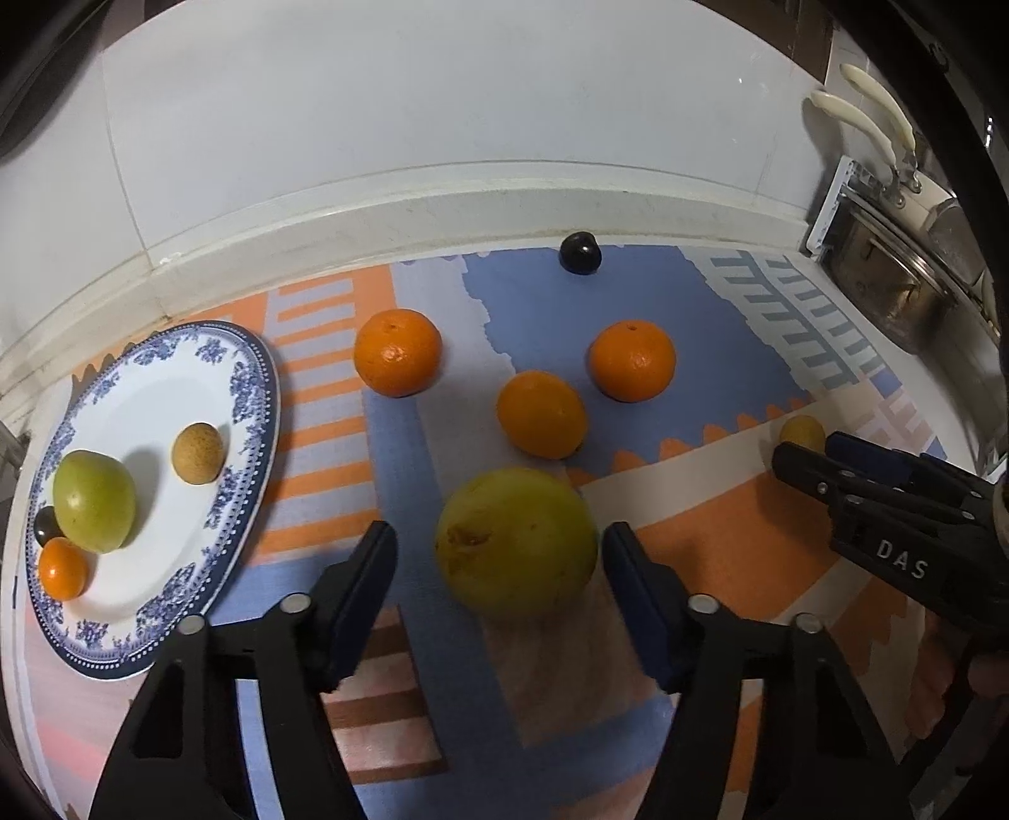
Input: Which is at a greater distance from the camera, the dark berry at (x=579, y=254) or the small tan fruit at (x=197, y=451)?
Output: The dark berry
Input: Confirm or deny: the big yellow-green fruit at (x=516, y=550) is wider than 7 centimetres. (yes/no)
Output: No
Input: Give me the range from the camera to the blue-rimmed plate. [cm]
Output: About 17.2 centimetres
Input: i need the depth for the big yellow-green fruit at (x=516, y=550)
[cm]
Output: About 9.1 centimetres
